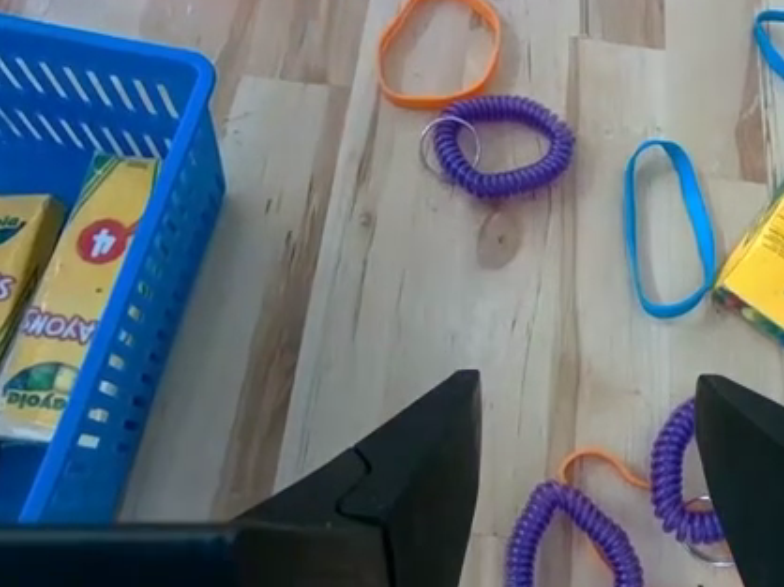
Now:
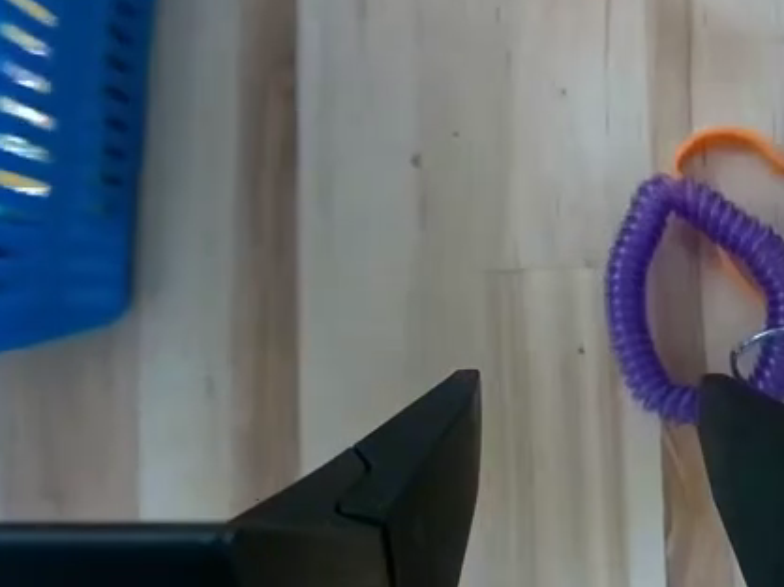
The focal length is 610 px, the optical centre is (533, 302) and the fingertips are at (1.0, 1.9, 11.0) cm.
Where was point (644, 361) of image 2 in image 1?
out of view
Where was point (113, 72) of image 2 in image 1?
[156, 341]
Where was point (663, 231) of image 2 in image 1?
[550, 520]
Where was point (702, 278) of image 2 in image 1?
[572, 557]
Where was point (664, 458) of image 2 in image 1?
out of view
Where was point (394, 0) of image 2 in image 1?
[381, 320]
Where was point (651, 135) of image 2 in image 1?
[548, 445]
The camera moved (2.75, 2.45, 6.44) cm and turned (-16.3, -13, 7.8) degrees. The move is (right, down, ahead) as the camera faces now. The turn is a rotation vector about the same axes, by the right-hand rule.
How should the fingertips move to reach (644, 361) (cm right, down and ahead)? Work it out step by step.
In image 1: out of view, so can't triangulate
Depth: about 13.4 cm
Right of the camera = (x - centre x) * depth / focal length = (644 - 533) * 13.4 / 610 = 2.4 cm
Down from the camera = (y - centre y) * depth / focal length = (361 - 302) * 13.4 / 610 = 1.3 cm
From the fingertips = (right, down, depth) - fingertips = (2.4, 1.3, 13.4) - (1.0, 1.9, 11.0) = (1.4, -0.6, 2.4) cm
Between the fingers? no
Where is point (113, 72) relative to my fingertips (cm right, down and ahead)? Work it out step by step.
In image 1: (156, 341)
Lens distortion: small
With the camera's turn undone = (156, 341) rotated by (16.3, 13, -7.8) degrees = (320, 208)
Shift in x = 320 - 113 = 207 px
Pixels from centre = 320 - 533 = -213 px
Depth = (focal length * move right - pixels from centre * move ahead) / shift = (610 * 2.75 - (-213) * 6.44) / 207 = (1677.5 - (-1371.72)) / 207 = 3049.22 / 207 = 14.7 cm
Right of the camera: about -10.3 cm
Down from the camera: about -5.6 cm
From the fingertips = (right, down, depth) - fingertips = (-10.3, -5.6, 14.7) - (1.0, 1.9, 11.0) = (-11.3, -7.5, 3.7) cm
Between the fingers? no
